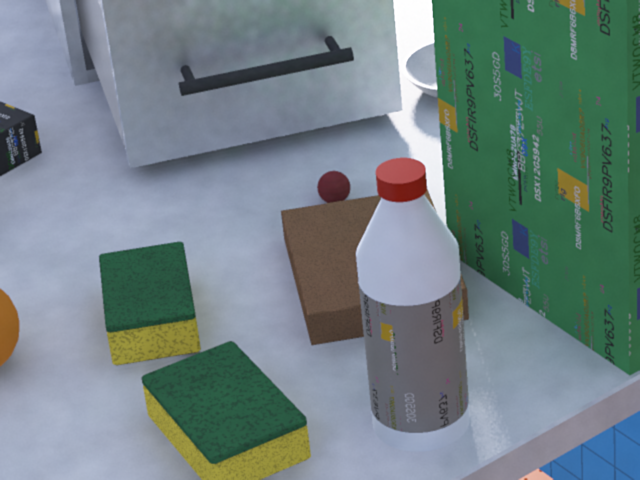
The distance from the camera to the surface at (391, 340) comes out to 1.2 metres.
Relative to the camera, the ball located at (333, 187) sits at a depth of 1.5 metres.
The distance from the camera to the bottle located at (412, 315) is 1.2 metres.
From the lens, the sponge located at (226, 416) is about 1.2 metres away.
